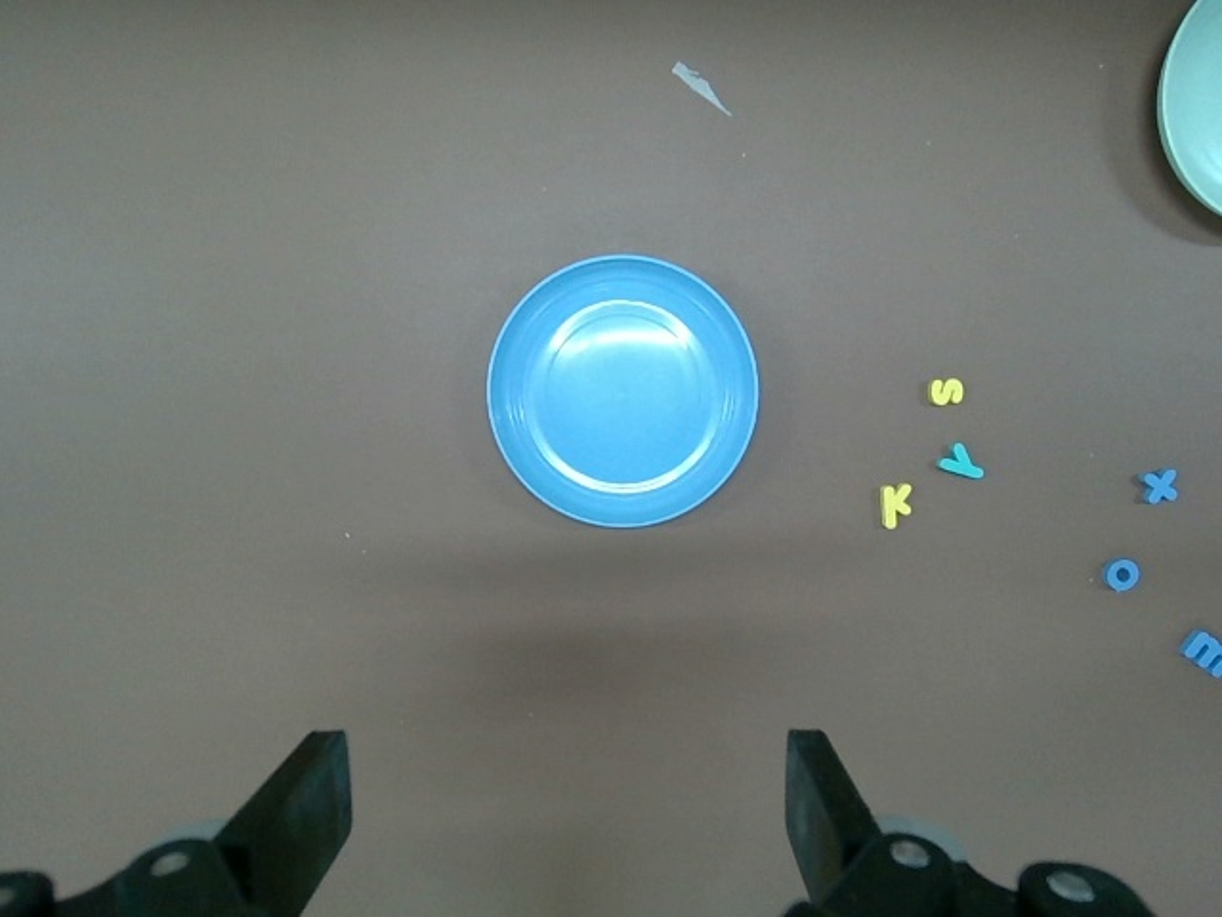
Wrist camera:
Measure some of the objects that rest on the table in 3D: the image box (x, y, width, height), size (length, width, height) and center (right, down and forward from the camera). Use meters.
1. blue plate: [487, 254, 271, 273], [0.194, 0.192, 0.020], [0.009, -0.049, 0.554] m

